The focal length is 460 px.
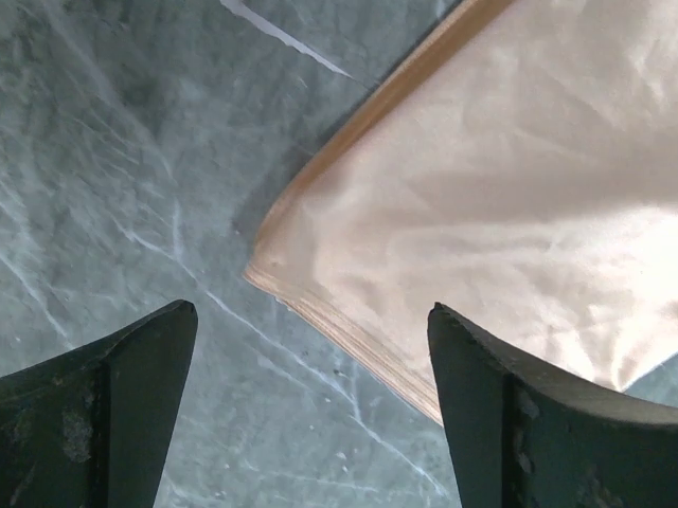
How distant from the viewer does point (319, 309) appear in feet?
0.79

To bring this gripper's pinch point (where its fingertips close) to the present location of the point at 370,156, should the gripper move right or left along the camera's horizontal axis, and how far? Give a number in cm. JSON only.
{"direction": "right", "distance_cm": 2.4}

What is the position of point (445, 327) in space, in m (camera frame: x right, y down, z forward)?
(0.029, 0.020, 0.126)

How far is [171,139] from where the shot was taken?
19.0cm

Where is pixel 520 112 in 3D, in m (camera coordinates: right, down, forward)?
(0.082, -0.064, 0.208)

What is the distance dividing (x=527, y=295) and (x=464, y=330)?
160mm

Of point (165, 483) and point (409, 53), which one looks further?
point (165, 483)

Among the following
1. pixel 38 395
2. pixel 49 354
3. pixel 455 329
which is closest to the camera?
pixel 38 395

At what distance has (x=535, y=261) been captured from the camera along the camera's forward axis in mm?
246

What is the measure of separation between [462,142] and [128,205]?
15.3cm

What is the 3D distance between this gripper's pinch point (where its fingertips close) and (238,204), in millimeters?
80

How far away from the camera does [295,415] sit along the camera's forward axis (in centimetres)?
27.0

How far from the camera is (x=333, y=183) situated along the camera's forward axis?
210 mm

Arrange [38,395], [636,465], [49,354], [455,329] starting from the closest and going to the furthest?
[636,465] < [38,395] < [455,329] < [49,354]

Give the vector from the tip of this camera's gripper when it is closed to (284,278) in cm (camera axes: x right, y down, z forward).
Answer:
(-1.8, -0.6, 7.9)

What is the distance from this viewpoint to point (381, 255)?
0.23m

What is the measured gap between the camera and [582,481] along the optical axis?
0.06 meters

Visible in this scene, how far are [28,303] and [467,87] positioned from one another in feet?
0.74

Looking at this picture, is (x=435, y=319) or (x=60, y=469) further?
(x=435, y=319)

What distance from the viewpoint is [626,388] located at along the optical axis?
0.30 m

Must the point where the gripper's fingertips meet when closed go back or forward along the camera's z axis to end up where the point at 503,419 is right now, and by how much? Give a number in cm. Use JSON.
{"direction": "back", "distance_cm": 6.4}

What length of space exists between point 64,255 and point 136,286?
0.03 meters

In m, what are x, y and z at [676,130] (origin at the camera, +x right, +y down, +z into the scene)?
(0.163, -0.060, 0.223)

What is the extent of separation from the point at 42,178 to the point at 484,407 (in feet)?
0.63

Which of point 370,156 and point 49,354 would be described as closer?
point 370,156

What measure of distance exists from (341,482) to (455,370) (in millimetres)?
225

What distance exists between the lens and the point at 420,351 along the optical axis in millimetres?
261
